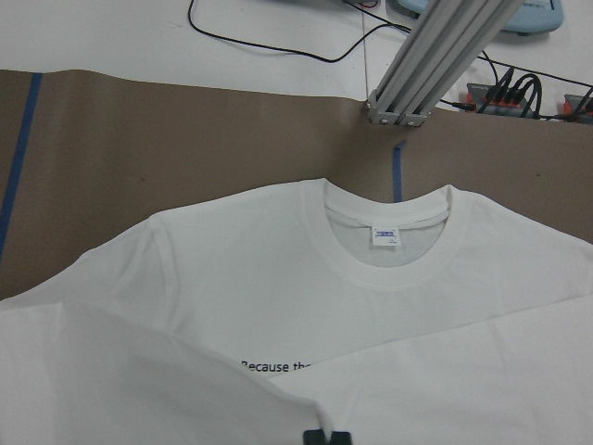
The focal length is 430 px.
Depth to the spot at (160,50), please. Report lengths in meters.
~0.612 meters
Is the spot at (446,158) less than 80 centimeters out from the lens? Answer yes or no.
yes
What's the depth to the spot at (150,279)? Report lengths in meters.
~0.410 meters
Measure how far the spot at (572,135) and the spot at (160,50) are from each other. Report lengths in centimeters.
~56.9 centimeters
